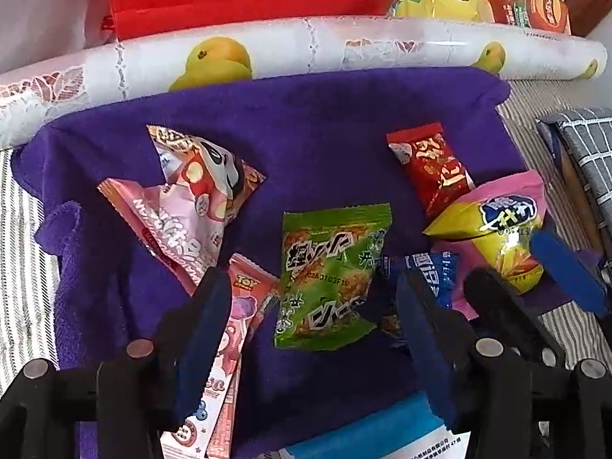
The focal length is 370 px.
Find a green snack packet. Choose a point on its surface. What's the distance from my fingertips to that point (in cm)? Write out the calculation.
Where the fingertips would meet: pixel (313, 278), depth ≈ 13.1 cm
Green snack packet: pixel (330, 275), depth ≈ 17.6 cm
Forward = object depth - fingertip depth = 17.6 - 13.1 = 4.5 cm
Right of the fingertips ≈ 0.8 cm
Down from the fingertips ≈ 1.1 cm
Straight-line distance = √(forward² + right² + down²) = √(4.5² + 0.8² + 1.1²) = 4.7 cm
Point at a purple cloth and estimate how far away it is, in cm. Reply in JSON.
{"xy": [321, 124], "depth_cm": 26.5}
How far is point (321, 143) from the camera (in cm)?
26.0
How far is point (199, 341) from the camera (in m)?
0.085
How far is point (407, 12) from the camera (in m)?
0.312
